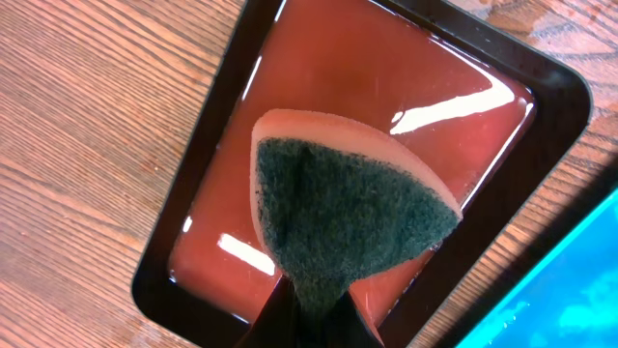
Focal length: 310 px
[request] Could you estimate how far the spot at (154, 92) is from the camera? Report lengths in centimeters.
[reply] 22.8 centimeters
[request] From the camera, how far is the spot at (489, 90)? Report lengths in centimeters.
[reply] 19.4 centimeters
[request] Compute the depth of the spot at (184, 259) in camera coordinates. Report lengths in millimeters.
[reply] 253 millimeters
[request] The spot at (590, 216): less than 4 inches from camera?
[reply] Nope
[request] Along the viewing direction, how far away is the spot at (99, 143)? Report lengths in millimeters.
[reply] 244 millimeters
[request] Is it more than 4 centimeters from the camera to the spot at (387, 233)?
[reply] Yep
